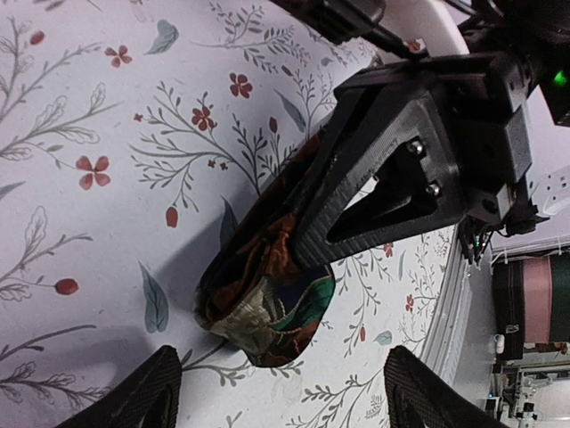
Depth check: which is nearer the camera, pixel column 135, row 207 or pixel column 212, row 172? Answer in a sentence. Of pixel column 212, row 172 and pixel column 135, row 207, the one nearer the lens is pixel column 135, row 207.
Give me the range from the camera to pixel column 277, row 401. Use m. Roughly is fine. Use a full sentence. The distance between the camera and pixel column 277, row 401 comes out to 0.13 m.
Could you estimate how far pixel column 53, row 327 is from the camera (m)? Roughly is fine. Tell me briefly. The depth at pixel column 53, row 327 is 0.08 m.
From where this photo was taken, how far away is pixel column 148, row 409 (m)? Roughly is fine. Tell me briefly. Pixel column 148, row 409 sits 0.07 m from the camera.
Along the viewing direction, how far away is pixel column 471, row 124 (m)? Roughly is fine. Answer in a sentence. The camera is separated from pixel column 471, row 124 by 0.10 m.
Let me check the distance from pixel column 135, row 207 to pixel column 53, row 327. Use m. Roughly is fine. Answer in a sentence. A string stretched from pixel column 135, row 207 to pixel column 53, row 327 would measure 0.05 m.
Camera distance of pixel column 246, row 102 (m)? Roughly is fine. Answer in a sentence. The estimated depth of pixel column 246, row 102 from the camera is 0.16 m.
